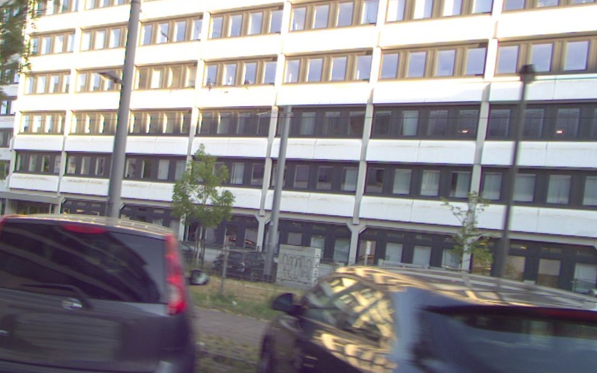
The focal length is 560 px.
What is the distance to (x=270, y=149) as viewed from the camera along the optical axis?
35.9 meters

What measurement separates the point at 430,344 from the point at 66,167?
44536 millimetres

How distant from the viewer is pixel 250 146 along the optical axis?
3626cm

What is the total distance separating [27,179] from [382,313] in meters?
46.7

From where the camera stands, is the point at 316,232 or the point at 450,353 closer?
the point at 450,353

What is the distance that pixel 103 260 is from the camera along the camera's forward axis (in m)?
3.40

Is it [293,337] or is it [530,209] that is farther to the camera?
[530,209]

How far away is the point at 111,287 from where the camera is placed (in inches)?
140

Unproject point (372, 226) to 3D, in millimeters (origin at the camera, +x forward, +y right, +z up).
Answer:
(32857, 4094, -2202)

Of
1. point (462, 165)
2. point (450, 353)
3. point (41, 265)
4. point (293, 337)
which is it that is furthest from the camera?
point (462, 165)

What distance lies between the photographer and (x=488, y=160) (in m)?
31.0

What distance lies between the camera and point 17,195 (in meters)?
42.6

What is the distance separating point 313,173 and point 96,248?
31687 mm

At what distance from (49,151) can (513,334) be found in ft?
151

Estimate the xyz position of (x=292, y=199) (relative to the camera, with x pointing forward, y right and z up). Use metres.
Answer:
(34.66, -0.45, -0.81)

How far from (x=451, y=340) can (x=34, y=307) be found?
7.60 ft

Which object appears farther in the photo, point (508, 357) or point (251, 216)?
point (251, 216)

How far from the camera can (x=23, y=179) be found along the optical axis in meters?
44.0

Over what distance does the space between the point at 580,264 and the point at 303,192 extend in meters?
14.6

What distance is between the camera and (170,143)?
3870cm

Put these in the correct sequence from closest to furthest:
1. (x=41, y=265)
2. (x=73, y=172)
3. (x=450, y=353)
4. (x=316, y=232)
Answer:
(x=450, y=353)
(x=41, y=265)
(x=316, y=232)
(x=73, y=172)

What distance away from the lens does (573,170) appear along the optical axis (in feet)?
97.9

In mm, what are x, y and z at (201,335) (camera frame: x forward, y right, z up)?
(7242, -1280, -1907)
